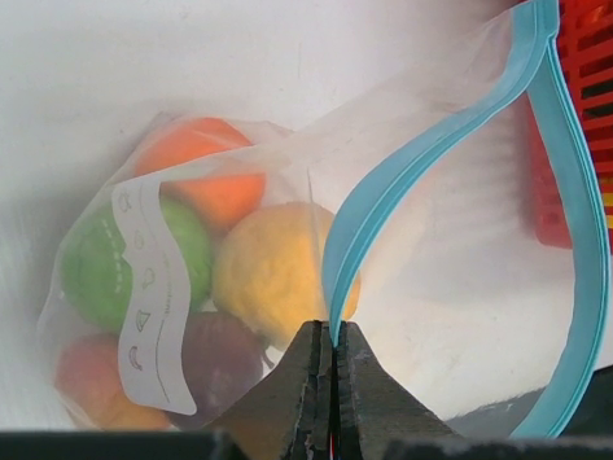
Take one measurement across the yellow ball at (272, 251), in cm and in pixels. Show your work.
Real size ≈ 6.8 cm
Edge pixels: (267, 337), (276, 204)
Size in the image = √((276 − 267)² + (337 − 204)²) = 133 px
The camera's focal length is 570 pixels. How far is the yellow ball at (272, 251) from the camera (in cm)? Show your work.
Depth = focal length × real size ÷ size in the image = 570 × 6.8 ÷ 133 = 29.1 cm
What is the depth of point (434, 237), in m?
0.417
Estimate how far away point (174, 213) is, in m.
0.272
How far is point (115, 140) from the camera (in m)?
0.341
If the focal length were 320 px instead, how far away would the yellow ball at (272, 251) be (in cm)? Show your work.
Depth = focal length × real size ÷ size in the image = 320 × 6.8 ÷ 133 = 16.4 cm
